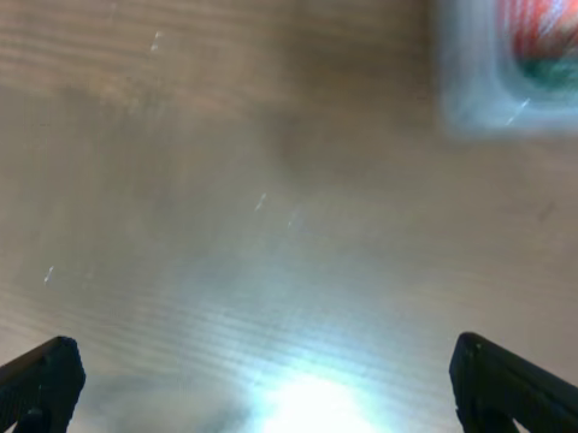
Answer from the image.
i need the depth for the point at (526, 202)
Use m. 0.234
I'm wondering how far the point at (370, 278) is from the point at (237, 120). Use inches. 5.0
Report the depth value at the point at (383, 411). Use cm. 24.9
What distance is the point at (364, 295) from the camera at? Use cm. 24.5
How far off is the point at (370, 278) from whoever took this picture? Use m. 0.245
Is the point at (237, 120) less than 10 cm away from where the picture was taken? no
